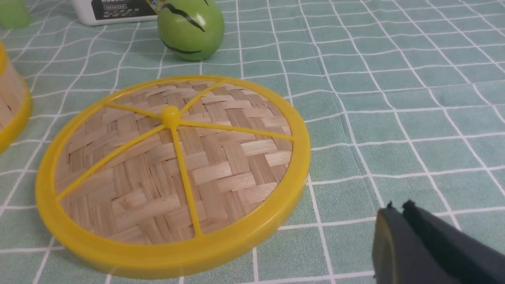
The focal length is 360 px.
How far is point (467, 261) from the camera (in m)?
0.087
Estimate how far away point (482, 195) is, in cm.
26.4
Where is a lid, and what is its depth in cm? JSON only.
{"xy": [173, 173], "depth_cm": 25.9}
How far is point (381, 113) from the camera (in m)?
0.340
